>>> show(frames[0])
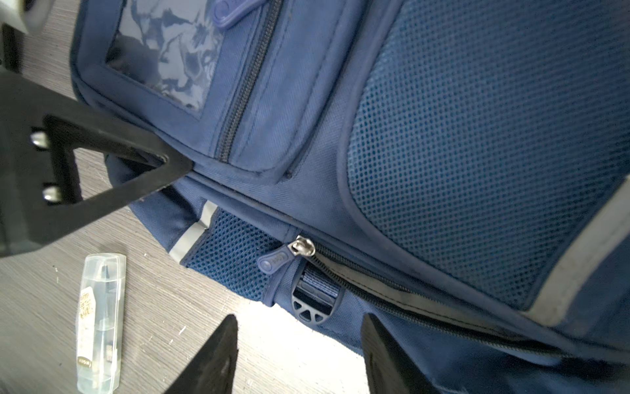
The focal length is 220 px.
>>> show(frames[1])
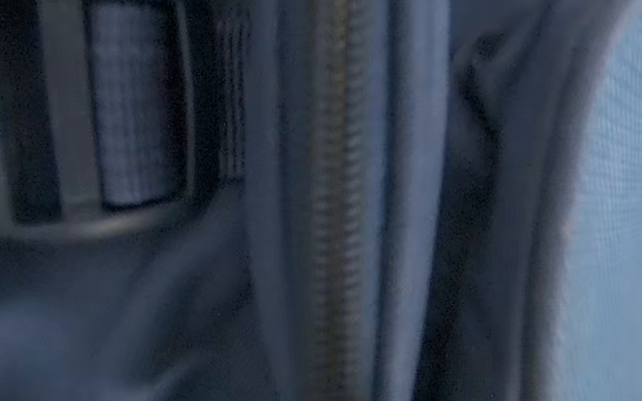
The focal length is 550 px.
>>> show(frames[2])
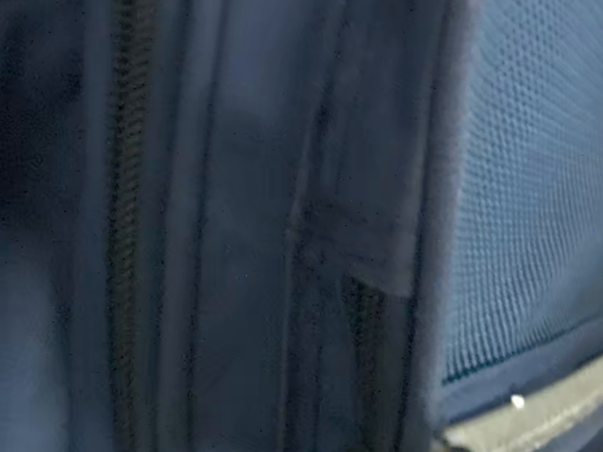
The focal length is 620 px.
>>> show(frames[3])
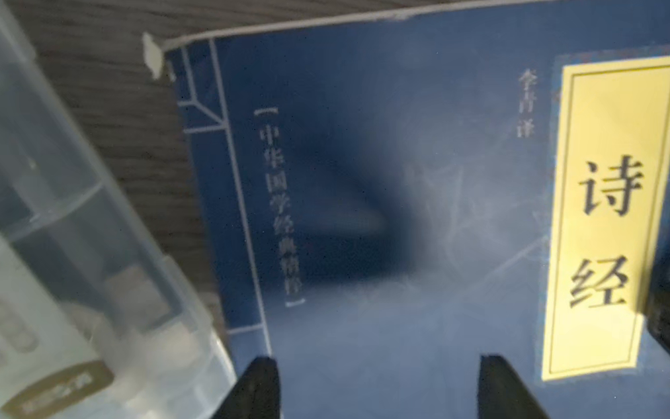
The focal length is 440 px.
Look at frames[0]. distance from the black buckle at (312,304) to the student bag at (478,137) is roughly 119 mm
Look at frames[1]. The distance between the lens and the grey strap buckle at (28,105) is 74 mm.
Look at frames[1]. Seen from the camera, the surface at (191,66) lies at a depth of 82 mm.
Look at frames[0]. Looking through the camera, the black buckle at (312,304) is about 138 mm away.
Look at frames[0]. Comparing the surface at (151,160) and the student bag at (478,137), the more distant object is the surface at (151,160).
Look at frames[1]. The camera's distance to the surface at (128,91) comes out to 77 mm.
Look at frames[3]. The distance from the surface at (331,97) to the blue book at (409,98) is 17 mm.
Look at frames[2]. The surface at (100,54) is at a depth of 89 mm.
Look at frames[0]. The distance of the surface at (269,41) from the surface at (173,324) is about 242 mm.
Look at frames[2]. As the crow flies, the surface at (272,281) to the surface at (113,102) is 33 mm.
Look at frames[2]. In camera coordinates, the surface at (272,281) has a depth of 95 mm.
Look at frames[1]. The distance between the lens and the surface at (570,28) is 71 mm.
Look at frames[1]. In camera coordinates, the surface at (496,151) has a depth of 73 mm.
